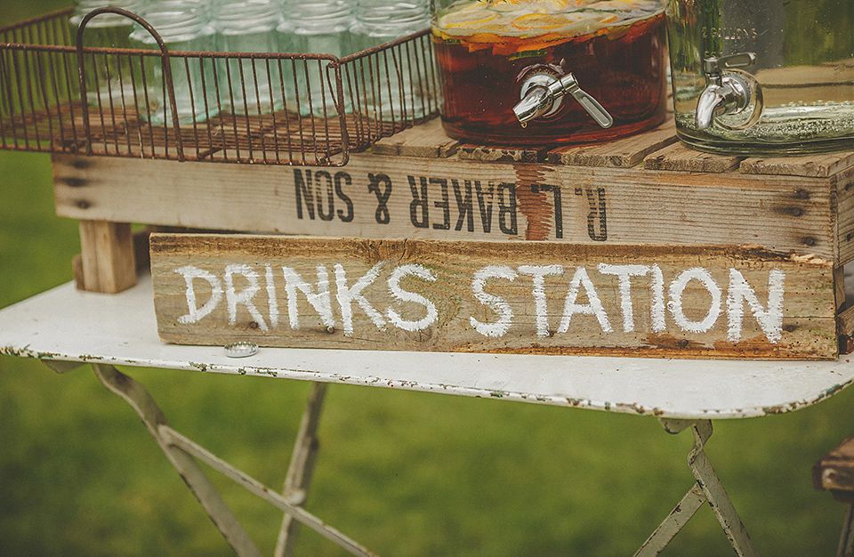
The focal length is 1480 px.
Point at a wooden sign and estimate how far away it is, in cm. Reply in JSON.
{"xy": [492, 298], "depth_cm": 131.9}
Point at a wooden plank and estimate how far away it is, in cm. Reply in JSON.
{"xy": [460, 201], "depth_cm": 141.9}
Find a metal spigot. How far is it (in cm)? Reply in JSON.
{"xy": [551, 96], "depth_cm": 130.8}
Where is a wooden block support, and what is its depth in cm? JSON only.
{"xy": [106, 256], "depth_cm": 161.1}
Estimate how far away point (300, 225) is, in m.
1.514
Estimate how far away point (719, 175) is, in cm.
130.0
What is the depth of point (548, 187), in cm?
137.5
